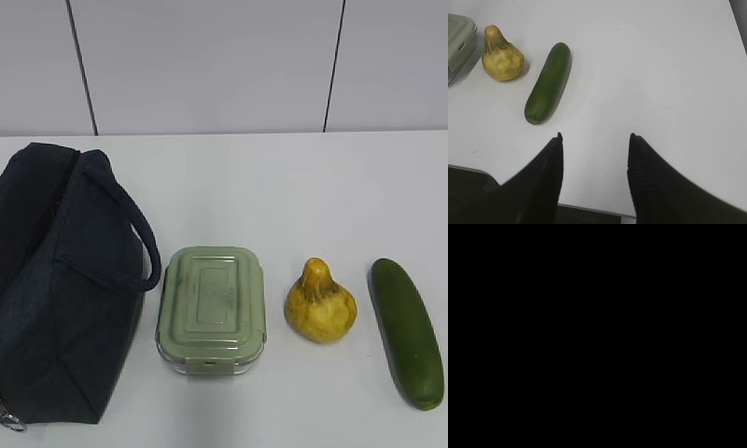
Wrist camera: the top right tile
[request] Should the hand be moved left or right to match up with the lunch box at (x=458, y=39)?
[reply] left
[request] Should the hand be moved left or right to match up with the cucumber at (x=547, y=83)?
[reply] left
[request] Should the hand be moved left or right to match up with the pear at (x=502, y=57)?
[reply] left
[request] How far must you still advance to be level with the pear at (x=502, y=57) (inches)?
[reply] 10.6
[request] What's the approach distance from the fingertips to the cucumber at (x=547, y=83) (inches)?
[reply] 9.7
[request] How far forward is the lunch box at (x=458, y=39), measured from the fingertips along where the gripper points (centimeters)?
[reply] 29.2
